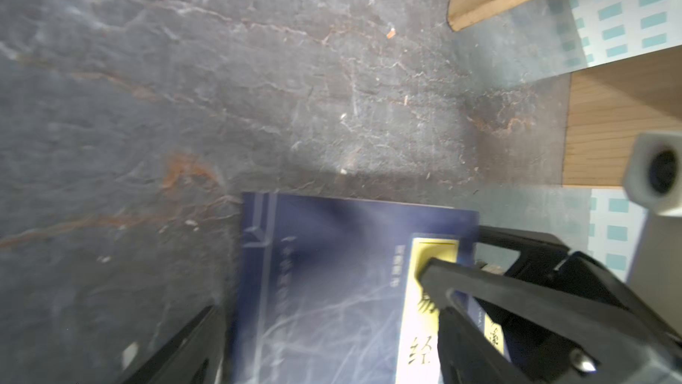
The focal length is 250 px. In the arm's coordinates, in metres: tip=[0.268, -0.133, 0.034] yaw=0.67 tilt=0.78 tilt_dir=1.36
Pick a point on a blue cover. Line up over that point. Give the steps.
Blue cover: pixel (319, 324)
Where the gripper would land: (302, 306)
Error right in the image ≈ 0.008 m
Error up in the image ≈ -0.009 m
Image right, in the arm's axes = (cos(yaw), sin(yaw)) = (cos(0.67), sin(0.67)) = (0.784, 0.621)
Image up, in the arm's axes = (-sin(yaw), cos(yaw)) = (-0.621, 0.784)
Move = error right × image right + error up × image up = 0.008 × (0.784, 0.621) + (-0.009) × (-0.621, 0.784) = (0.012, -0.002) m
Goal = tip + move = (0.268, -0.133) + (0.012, -0.002) = (0.280, -0.135) m
Distance to move = √(0.012² + (-0.002)²) = 0.012 m
Lined up to begin with (within 0.02 m)? 0.012 < 0.02, so yes
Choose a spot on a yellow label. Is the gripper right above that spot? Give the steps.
Yellow label: pixel (418, 363)
Where the gripper would land: (302, 306)
Error right in the image ≈ 0.069 m
Error up in the image ≈ -0.046 m
Image right, in the arm's axes = (cos(yaw), sin(yaw)) = (cos(0.67), sin(0.67)) = (0.784, 0.621)
Image up, in the arm's axes = (-sin(yaw), cos(yaw)) = (-0.621, 0.784)
Move = error right × image right + error up × image up = 0.069 × (0.784, 0.621) + (-0.046) × (-0.621, 0.784) = (0.083, 0.007) m
Goal = tip + move = (0.268, -0.133) + (0.083, 0.007) = (0.351, -0.126) m
Distance to move = √(0.083² + 0.007²) = 0.083 m
Lined up (within 0.02 m)? 0.083 ≥ 0.02, so no
